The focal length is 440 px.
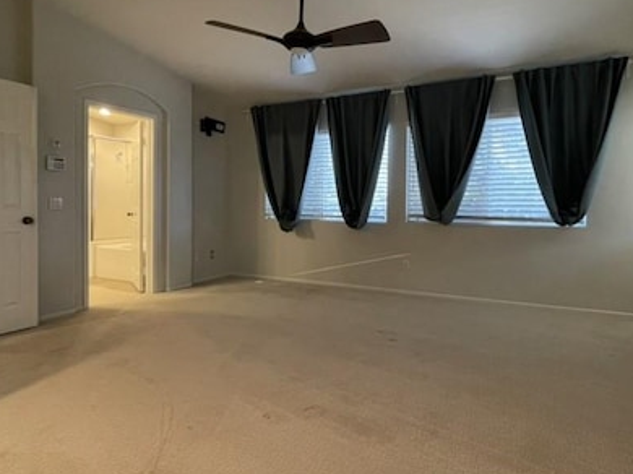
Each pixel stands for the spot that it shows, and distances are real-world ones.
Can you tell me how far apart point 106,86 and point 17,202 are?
147 centimetres

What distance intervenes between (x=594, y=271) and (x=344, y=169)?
282cm

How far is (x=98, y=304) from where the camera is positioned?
4598 mm

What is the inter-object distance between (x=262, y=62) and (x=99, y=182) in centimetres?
343

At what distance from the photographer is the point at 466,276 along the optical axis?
475 centimetres

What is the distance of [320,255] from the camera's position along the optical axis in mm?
5646

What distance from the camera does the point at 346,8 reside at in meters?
3.43

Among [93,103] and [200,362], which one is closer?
[200,362]

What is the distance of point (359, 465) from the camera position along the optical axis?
1.84 meters

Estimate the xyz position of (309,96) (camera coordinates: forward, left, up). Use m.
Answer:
(5.46, 0.08, 1.80)

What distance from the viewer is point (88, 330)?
3673 millimetres

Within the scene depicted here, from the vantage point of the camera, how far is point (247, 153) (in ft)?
19.9

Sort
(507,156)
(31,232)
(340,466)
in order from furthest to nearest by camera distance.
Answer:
(507,156)
(31,232)
(340,466)

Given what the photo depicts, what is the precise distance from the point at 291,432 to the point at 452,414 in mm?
817

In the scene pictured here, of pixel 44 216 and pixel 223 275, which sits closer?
pixel 44 216

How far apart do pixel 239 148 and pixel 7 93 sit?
299 centimetres

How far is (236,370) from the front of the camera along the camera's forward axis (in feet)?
9.24

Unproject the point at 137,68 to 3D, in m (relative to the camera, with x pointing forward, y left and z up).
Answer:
(4.62, 1.90, 1.80)

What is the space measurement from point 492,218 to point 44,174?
170 inches

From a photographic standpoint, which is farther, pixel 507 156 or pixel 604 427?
pixel 507 156

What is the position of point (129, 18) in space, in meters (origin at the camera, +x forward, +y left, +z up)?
(3.98, 1.72, 2.03)

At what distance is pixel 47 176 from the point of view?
12.9 feet

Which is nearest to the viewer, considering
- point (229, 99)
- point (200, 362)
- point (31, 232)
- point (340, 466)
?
point (340, 466)
